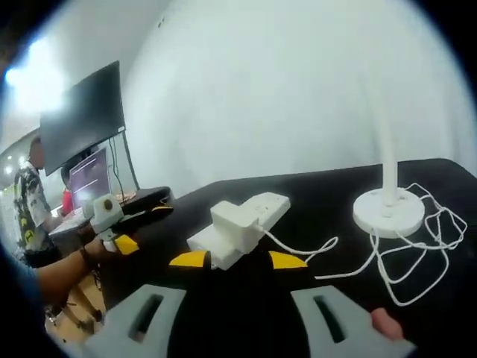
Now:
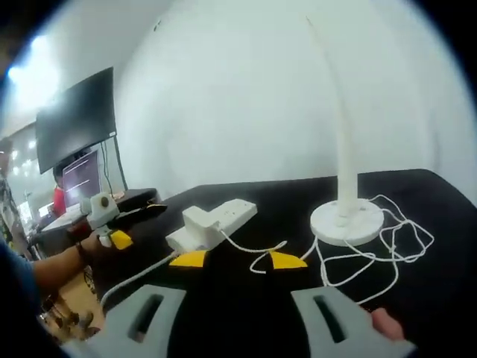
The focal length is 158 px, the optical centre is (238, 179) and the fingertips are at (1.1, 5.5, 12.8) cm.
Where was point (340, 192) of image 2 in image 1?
[385, 180]
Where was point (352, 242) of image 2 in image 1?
[402, 232]
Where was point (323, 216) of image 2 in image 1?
[367, 207]
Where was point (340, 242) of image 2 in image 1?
[392, 233]
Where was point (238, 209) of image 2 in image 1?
[270, 203]
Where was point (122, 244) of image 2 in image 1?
[127, 249]
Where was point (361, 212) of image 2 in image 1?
[401, 201]
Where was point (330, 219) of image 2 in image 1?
[377, 210]
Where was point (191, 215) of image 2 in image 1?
[220, 212]
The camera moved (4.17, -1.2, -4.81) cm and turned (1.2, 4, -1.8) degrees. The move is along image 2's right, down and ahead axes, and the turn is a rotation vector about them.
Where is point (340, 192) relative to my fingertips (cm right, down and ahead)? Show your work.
Same point in image 1: (385, 180)
Lens distortion: too large to triangulate
Estimated depth ≈ 21.9 cm
Right of the camera ≈ 16.5 cm
Down from the camera ≈ 2.0 cm
From the fingertips = (right, down, depth) - fingertips = (16.5, 2.0, 21.9) - (1.1, 5.5, 12.8) = (15.4, -3.5, 9.1) cm
Would the fingertips close on that exact spot? no
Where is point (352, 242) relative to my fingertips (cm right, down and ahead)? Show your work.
Same point in image 1: (402, 232)
Lens distortion: too large to triangulate
Estimated depth ≈ 17.2 cm
Right of the camera ≈ 16.4 cm
Down from the camera ≈ 9.0 cm
From the fingertips = (right, down, depth) - fingertips = (16.4, 9.0, 17.2) - (1.1, 5.5, 12.8) = (15.3, 3.5, 4.4) cm
Would the fingertips close on that exact spot? no
